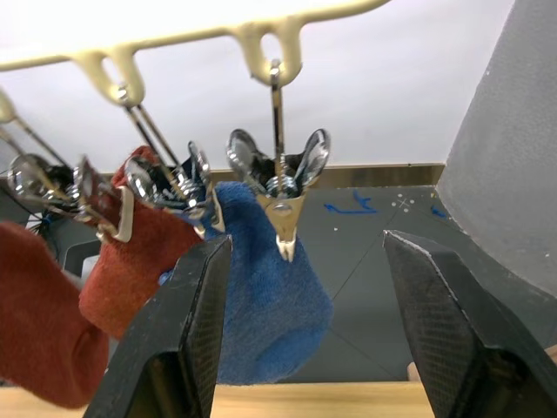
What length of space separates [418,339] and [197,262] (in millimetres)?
57

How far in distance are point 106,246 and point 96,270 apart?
2.4 cm

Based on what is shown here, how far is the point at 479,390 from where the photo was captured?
0.06m

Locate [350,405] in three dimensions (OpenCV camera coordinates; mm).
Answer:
(53, 149, 258)

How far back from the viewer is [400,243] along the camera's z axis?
95 mm

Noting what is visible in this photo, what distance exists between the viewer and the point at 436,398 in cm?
7.4

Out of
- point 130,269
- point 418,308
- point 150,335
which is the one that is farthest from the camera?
point 130,269

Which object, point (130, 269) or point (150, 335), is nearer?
point (150, 335)

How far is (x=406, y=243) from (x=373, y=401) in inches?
8.59

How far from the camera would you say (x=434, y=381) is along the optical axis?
2.94 inches

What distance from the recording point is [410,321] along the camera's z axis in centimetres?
8.9

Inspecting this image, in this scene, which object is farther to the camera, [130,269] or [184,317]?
[130,269]

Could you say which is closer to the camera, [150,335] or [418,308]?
[150,335]

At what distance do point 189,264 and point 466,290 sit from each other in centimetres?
6.1

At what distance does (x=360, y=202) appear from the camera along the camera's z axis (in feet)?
3.42

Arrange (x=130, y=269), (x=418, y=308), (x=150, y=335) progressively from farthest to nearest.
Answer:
1. (x=130, y=269)
2. (x=418, y=308)
3. (x=150, y=335)

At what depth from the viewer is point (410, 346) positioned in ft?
0.29

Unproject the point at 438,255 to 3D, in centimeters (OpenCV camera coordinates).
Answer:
(3.7, 1.0, 7.8)

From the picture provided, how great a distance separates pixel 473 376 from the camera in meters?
0.06

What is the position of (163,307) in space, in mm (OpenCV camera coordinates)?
(-23, 19, 67)

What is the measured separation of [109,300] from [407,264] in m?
0.16

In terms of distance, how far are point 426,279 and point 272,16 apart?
0.241 feet

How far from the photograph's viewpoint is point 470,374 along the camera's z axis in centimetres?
6.2
